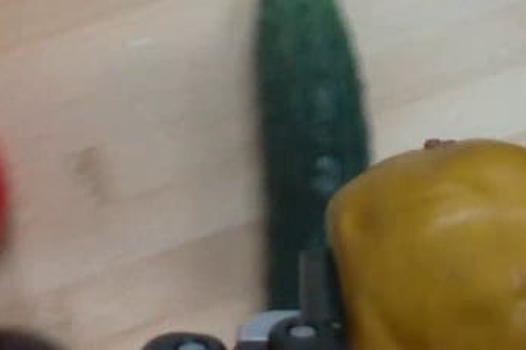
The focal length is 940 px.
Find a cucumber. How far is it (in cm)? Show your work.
Pixel: (312, 121)
Edges: (260, 134), (368, 128)
Apparent size = √((368 − 260)² + (134 − 128)²) = 108 px
Actual size ≈ 3.6 cm
Depth = focal length × actual size ÷ apparent size = 940 × 3.6 ÷ 108 = 31.3 cm
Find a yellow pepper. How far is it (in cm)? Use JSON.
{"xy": [478, 292], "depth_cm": 14.9}
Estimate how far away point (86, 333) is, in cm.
34.9
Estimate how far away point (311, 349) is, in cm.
13.0
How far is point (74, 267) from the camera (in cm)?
35.5
